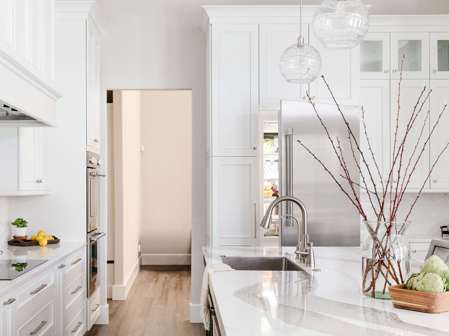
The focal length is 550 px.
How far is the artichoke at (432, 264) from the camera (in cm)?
189.2
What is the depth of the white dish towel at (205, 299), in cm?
269.3
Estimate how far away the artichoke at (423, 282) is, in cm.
179.7
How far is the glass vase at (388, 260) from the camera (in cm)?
199.8
